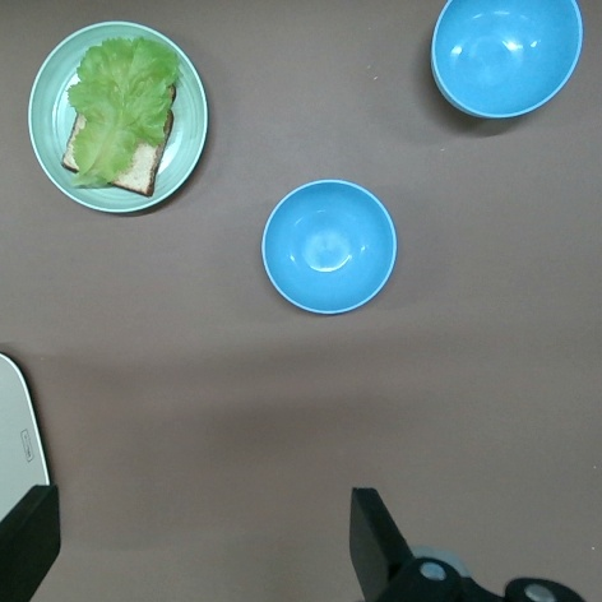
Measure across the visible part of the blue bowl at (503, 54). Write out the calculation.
Actual size ≈ 13.2 cm
Opposite edges: (431, 59), (577, 59)
Size in pixels = 577 − 431 = 146 px
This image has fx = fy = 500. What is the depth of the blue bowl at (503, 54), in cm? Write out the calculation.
Depth = focal length × actual size ÷ size in pixels = 500 × 13.2 ÷ 146 = 45.2 cm
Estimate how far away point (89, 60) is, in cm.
52.4
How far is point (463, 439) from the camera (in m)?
0.56
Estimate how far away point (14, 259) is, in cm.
58.4
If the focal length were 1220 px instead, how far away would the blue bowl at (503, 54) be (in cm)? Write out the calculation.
Depth = focal length × actual size ÷ size in pixels = 1220 × 13.2 ÷ 146 = 110.3 cm
